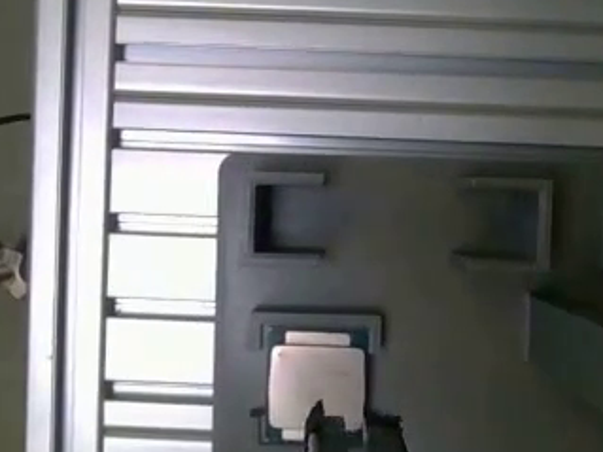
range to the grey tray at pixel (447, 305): 34.4 centimetres
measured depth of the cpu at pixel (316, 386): 33.1 centimetres
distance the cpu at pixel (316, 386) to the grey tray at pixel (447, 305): 7.1 centimetres
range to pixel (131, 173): 34.9 centimetres
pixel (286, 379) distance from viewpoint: 33.1 centimetres
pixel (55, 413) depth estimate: 35.4 centimetres
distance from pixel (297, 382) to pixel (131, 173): 12.3 centimetres
